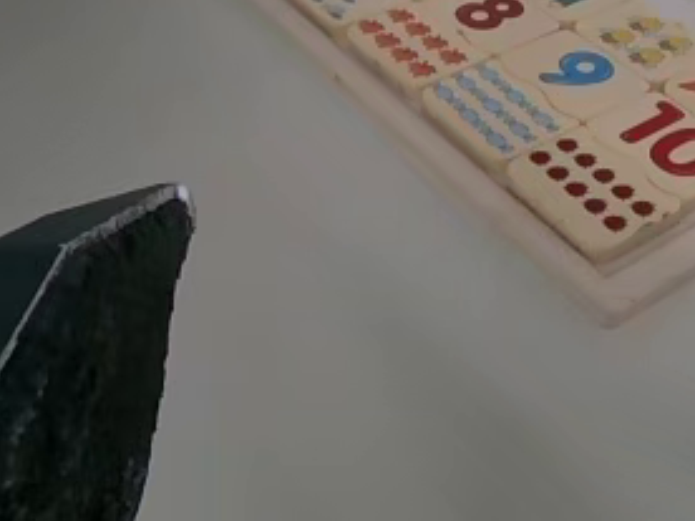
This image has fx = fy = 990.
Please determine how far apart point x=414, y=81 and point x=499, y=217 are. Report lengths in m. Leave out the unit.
0.056
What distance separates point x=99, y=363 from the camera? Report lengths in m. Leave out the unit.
0.081
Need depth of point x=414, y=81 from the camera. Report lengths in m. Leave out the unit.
0.274
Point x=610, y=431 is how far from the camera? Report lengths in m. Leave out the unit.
0.198
